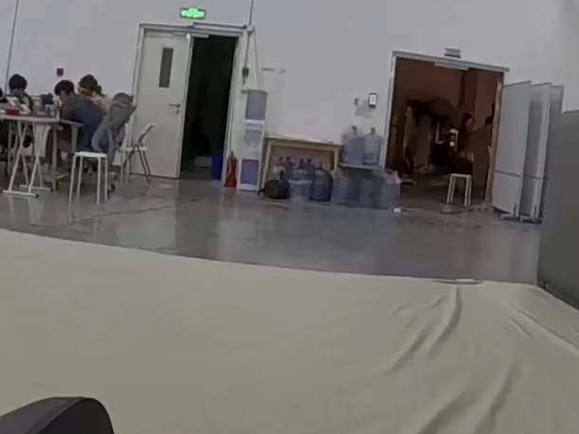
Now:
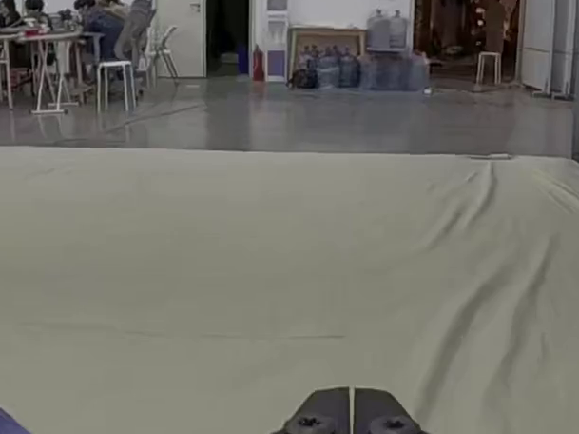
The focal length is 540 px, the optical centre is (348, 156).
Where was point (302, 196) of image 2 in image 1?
[270, 311]
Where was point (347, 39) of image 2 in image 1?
[321, 153]
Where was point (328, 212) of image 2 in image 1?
[294, 329]
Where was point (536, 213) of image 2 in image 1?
[498, 339]
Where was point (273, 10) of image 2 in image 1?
[250, 119]
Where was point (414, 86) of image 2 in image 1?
[385, 204]
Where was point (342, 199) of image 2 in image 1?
[309, 316]
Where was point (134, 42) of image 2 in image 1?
[111, 135]
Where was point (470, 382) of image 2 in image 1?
out of view
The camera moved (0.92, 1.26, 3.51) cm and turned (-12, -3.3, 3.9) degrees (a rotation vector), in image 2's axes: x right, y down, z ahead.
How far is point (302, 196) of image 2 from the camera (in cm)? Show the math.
Same point in image 1: (270, 311)
Lens distortion: small
Corrected for the turn = (270, 311) rotated by (12, 3.3, -3.9) degrees = (310, 197)
Parallax in x = 310 - 302 = 8 px, too small to triangulate
Depth by eye ~ 108.2 cm
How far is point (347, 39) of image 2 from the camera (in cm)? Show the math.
Same point in image 1: (321, 153)
Lens distortion: small
Corrected for the turn = (321, 153) rotated by (12, 3.3, -3.9) degrees = (348, 39)
Parallax in x = 348 - 347 = 1 px, too small to triangulate
Depth by eye ~ 670.2 cm
